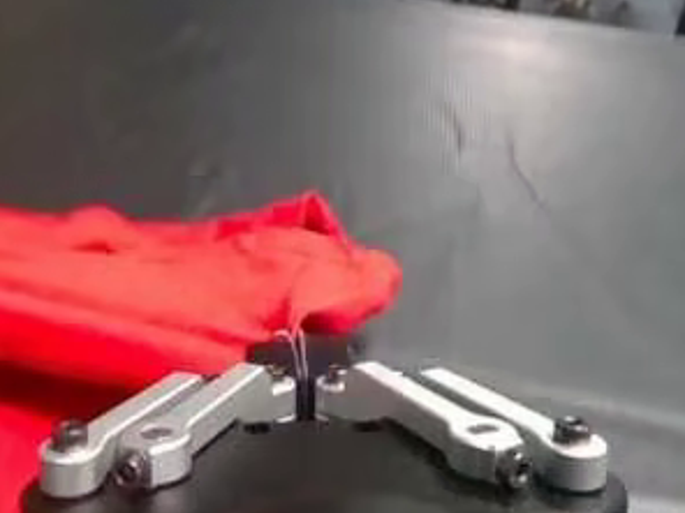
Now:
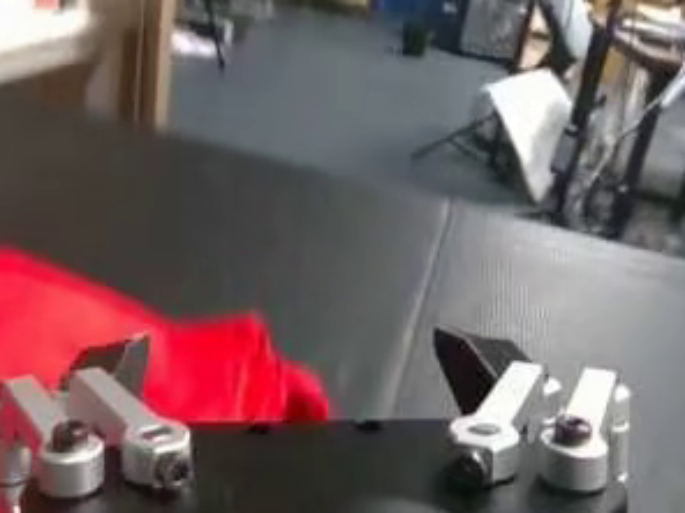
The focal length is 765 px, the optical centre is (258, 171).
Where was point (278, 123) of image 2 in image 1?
out of view
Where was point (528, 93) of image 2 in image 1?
out of view
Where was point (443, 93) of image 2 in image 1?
out of view
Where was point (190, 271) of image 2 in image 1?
out of view
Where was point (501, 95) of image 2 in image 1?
out of view
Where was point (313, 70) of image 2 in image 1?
out of view
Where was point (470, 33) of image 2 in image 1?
out of view
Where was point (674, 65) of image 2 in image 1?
out of view
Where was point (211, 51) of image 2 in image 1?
out of view
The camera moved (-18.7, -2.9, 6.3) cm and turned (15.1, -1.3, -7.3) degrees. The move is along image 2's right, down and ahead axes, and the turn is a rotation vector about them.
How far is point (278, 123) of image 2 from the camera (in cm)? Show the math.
Match in image 1: out of view, so can't triangulate
Depth by eye: about 361.2 cm
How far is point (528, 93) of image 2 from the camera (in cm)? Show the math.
Match in image 1: out of view, so can't triangulate
Depth by eye: about 320.1 cm
